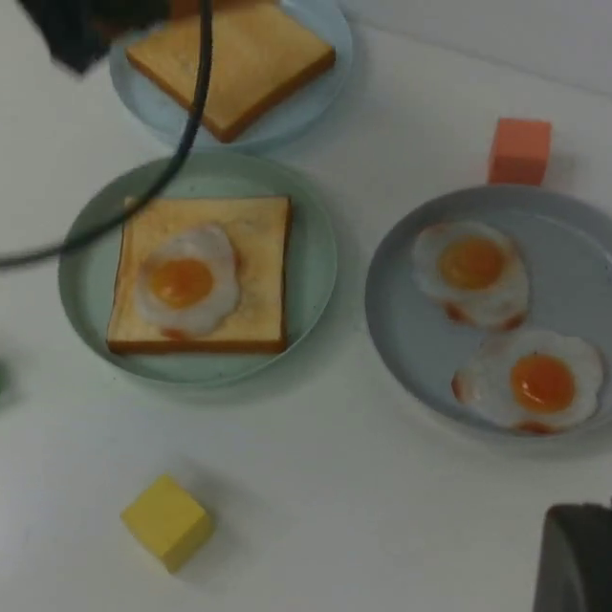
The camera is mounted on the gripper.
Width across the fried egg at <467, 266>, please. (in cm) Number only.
7.3
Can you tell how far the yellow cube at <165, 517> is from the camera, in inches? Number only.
18.7
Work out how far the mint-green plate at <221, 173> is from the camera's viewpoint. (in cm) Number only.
62.1
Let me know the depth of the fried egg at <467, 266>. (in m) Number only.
0.569
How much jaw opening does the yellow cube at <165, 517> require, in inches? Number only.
1.8
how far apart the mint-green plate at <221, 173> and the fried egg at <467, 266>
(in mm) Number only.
186
